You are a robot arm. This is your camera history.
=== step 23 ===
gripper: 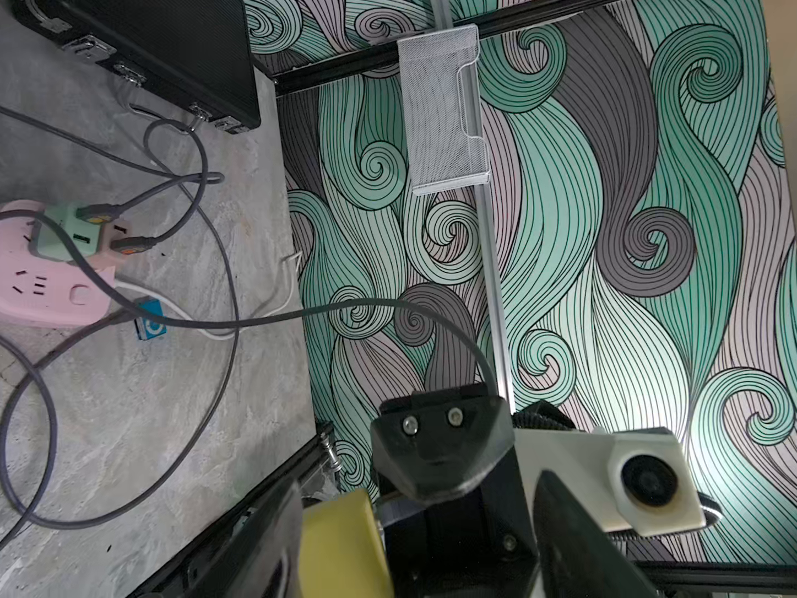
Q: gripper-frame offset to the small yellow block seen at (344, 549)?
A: left by 1.1 inches; down by 2.6 inches; forward by 0.8 inches
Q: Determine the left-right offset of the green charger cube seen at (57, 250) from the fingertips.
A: left by 12.0 inches
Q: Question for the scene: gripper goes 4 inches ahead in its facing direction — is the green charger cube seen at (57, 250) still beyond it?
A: yep
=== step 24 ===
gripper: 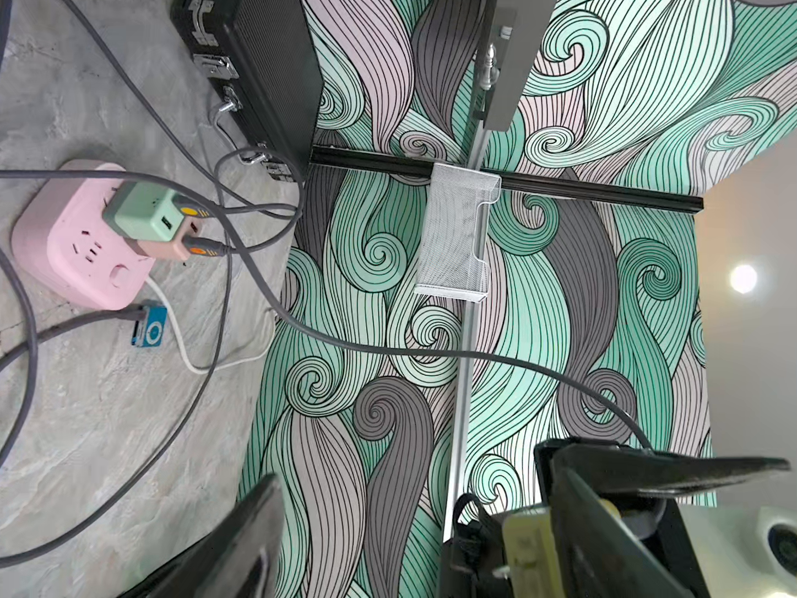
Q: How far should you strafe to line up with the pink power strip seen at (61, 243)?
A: left by 10.0 inches
